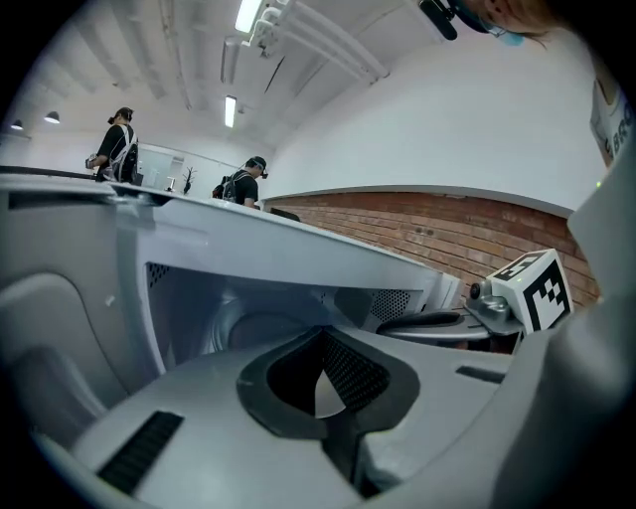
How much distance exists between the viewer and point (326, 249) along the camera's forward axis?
0.294 feet

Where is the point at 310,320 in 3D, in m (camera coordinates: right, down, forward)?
(-0.018, 0.159, 0.333)

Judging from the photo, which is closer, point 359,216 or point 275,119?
point 359,216

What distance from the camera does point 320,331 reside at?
0.333 feet

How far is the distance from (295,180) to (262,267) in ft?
7.593

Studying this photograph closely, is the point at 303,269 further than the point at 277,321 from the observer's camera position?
No

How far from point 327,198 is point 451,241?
125.4 cm

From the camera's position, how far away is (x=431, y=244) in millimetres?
723

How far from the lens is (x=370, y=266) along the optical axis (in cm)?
11.3

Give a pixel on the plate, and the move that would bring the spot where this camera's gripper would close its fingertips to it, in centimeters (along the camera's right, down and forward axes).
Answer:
[255, 334], offset (-12.0, 9.5, 13.0)

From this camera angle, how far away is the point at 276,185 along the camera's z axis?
288.4 cm

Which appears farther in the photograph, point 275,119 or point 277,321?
point 275,119

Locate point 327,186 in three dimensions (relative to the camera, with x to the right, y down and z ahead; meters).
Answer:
(0.091, -0.653, 1.416)

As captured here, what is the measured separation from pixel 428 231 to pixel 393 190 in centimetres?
36.4

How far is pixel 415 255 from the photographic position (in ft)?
2.591

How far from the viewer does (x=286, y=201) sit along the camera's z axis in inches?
103.54

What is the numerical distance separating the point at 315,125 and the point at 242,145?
2.521m

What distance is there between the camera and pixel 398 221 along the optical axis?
909mm
